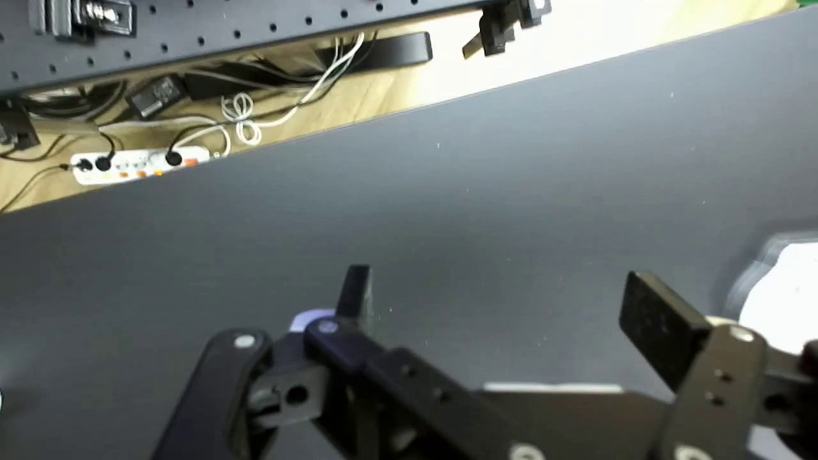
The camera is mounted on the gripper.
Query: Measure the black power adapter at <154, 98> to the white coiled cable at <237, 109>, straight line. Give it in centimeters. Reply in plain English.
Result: Taking depth into account, the black power adapter at <154, 98> and the white coiled cable at <237, 109> are 19.8 centimetres apart.
